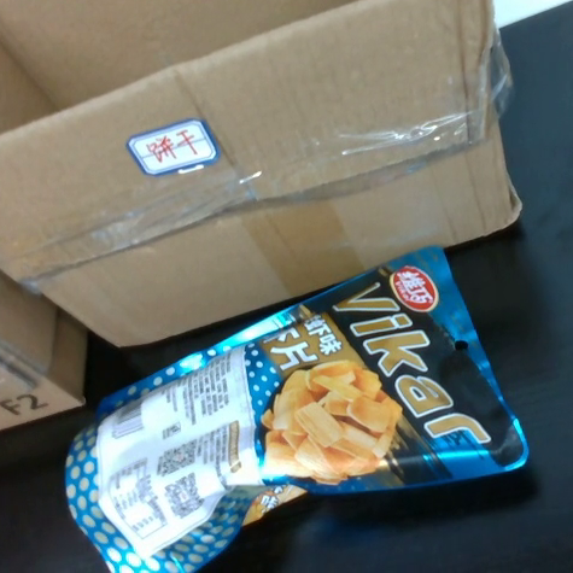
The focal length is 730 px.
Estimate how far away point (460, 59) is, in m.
0.337
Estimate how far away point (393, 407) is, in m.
0.376
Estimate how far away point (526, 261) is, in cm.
44.3
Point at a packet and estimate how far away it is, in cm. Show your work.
Pixel: (358, 391)
Edge pixels: (82, 529), (483, 352)
Apparent size = √((483 - 82)² + (529 - 352)²) = 438 px
True size ≈ 22.7 cm
Distance from the camera = focal length · true size / apparent size = 730 · 22.7 / 438 = 37.8 cm
